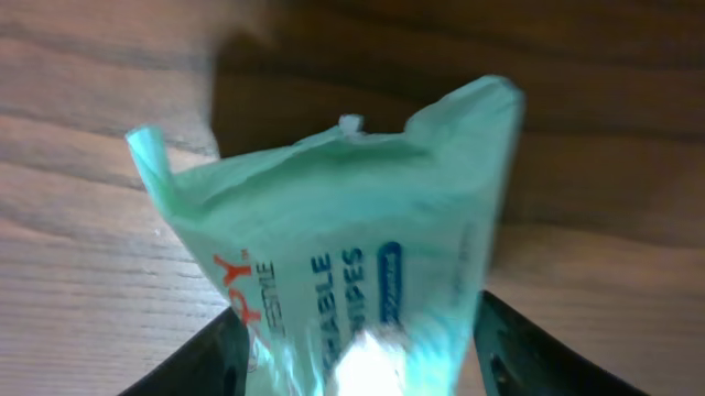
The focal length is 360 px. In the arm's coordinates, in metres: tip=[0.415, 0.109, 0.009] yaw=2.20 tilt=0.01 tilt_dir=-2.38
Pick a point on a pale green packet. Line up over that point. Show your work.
Pale green packet: pixel (334, 226)
Where the gripper would land: (348, 327)
Gap right in the picture: about -0.003 m
Gap up in the picture: about 0.032 m
Picture right, in the arm's axes = (cos(yaw), sin(yaw)) = (cos(2.20), sin(2.20)) = (-0.589, 0.808)
Picture up, in the arm's axes = (-sin(yaw), cos(yaw)) = (-0.808, -0.589)
Move = gap right * picture right + gap up * picture up = -0.003 * (-0.589, 0.808) + 0.032 * (-0.808, -0.589) = (-0.024, -0.021) m
New position = tip + move = (0.415, 0.109) + (-0.024, -0.021) = (0.391, 0.088) m
Length of the move = sqrt((-0.024)^2 + (-0.021)^2) = 0.032 m
Already lined up (within 0.02 m)? 0.032 >= 0.02, so no
